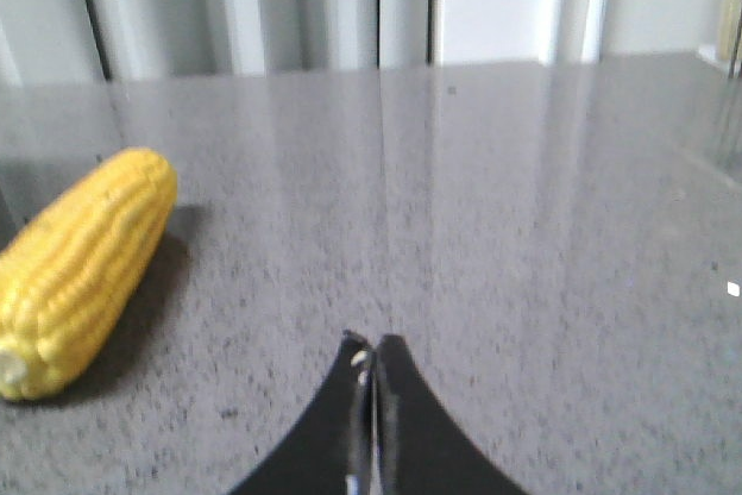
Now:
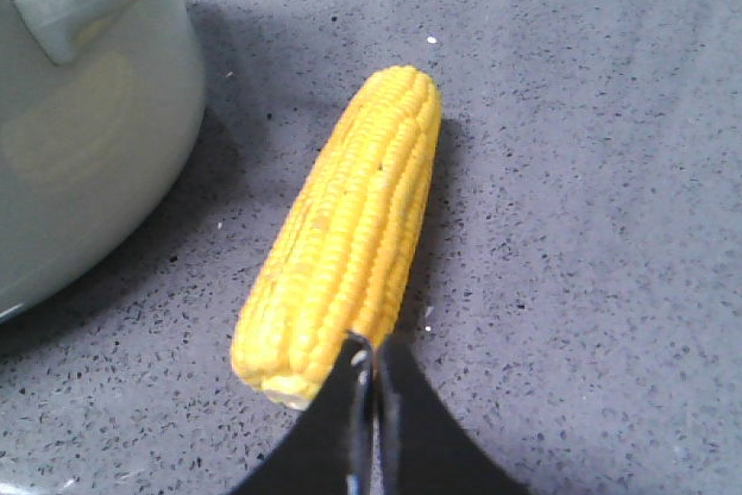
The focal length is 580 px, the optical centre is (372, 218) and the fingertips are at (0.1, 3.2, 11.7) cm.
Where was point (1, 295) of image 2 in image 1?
out of view
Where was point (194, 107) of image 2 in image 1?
out of view
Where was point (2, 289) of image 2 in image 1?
out of view
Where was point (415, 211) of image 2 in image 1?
[140, 233]
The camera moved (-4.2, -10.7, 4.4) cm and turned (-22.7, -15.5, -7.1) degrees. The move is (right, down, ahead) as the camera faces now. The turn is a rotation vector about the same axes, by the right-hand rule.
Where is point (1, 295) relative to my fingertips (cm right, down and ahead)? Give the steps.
Same point in image 1: out of view, so can't triangulate
Estimated depth ≈ 20.7 cm
Right of the camera = (x − centre x) × depth ÷ focal length = (1 − 372) × 20.7 ÷ 580 = -13.2 cm
Down from the camera = (y − centre y) × depth ÷ focal length = (295 − 218) × 20.7 ÷ 580 = 2.7 cm
From the fingertips = (right, down, depth) − fingertips = (-13.2, 2.7, 20.7) − (0.1, 3.2, 11.7) = (-13.3, -0.5, 9.0) cm
Between the fingers? no
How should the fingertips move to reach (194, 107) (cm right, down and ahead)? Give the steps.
Same point in image 1: out of view, so can't triangulate
Estimated depth ≈ 26.0 cm
Right of the camera = (x − centre x) × depth ÷ focal length = (194 − 372) × 26.0 ÷ 580 = -8.0 cm
Down from the camera = (y − centre y) × depth ÷ focal length = (107 − 218) × 26.0 ÷ 580 = -5.0 cm
From the fingertips = (right, down, depth) − fingertips = (-8.0, -5.0, 26.0) − (0.1, 3.2, 11.7) = (-8.1, -8.2, 14.3) cm
Between the fingers? no
